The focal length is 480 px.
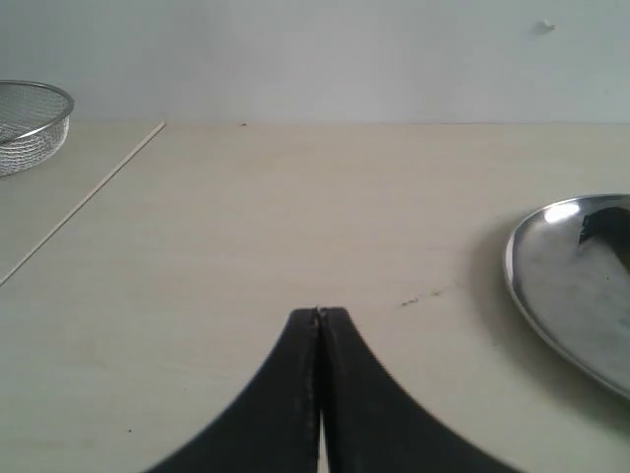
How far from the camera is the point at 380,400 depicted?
3.00 inches

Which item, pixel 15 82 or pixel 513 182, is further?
pixel 15 82

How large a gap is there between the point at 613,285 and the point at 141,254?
0.40 meters

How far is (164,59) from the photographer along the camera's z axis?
2.168 feet

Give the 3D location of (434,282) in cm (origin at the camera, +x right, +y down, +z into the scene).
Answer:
(9.9, 5.5, 39.6)

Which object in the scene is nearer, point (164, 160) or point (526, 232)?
point (526, 232)

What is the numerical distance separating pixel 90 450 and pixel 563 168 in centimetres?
51.3

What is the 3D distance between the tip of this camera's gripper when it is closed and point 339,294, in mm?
275

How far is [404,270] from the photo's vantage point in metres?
0.41

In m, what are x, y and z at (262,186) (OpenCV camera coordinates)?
(-0.058, -0.031, 0.546)

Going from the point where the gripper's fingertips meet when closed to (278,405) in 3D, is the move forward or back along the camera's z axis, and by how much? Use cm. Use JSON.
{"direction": "back", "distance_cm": 4.5}

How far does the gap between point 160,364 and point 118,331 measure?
53mm

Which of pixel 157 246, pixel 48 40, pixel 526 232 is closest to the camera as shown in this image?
pixel 526 232

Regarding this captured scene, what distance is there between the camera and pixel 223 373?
1.095ft

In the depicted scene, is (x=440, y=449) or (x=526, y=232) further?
(x=526, y=232)

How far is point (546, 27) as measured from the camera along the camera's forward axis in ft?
1.89

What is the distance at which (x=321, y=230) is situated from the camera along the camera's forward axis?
46.8cm

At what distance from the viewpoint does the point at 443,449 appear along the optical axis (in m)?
0.06

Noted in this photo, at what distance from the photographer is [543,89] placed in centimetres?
61.6

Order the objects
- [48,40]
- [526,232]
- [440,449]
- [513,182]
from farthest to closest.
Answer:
[48,40], [513,182], [526,232], [440,449]

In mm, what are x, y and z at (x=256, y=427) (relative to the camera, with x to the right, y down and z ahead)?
(-8, 30, 69)

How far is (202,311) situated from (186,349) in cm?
3.8

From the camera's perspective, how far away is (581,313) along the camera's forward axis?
356 mm

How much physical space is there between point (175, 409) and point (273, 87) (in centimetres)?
46.1

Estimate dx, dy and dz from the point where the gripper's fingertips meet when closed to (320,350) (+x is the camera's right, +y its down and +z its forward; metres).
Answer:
(0.000, -0.005, -0.024)

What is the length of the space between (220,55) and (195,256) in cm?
32.0

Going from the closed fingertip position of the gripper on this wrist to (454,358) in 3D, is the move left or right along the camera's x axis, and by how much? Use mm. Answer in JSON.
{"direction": "right", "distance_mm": 94}
